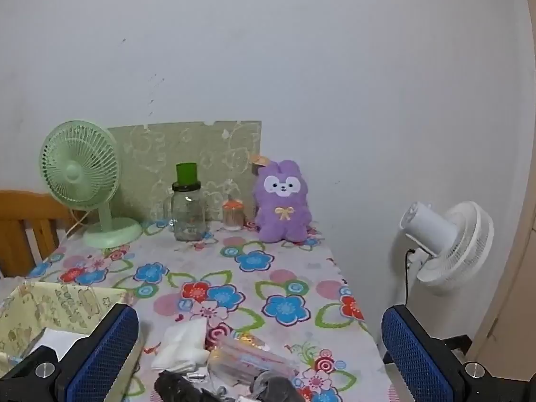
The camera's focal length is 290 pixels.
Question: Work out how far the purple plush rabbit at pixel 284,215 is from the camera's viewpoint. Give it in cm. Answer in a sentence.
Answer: Seen from the camera, the purple plush rabbit at pixel 284,215 lies at a depth of 69.6 cm.

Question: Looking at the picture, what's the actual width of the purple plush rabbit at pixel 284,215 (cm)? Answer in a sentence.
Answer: Measured across, the purple plush rabbit at pixel 284,215 comes to 12.3 cm.

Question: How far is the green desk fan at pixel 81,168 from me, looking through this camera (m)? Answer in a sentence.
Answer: From the lens, the green desk fan at pixel 81,168 is about 0.545 m away.

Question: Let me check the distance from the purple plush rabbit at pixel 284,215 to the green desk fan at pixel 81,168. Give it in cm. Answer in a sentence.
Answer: A string stretched from the purple plush rabbit at pixel 284,215 to the green desk fan at pixel 81,168 would measure 48.3 cm.

